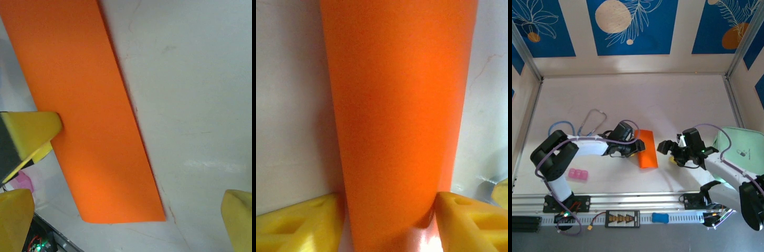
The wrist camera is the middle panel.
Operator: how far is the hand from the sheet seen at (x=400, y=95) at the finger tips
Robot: 0.054 m.
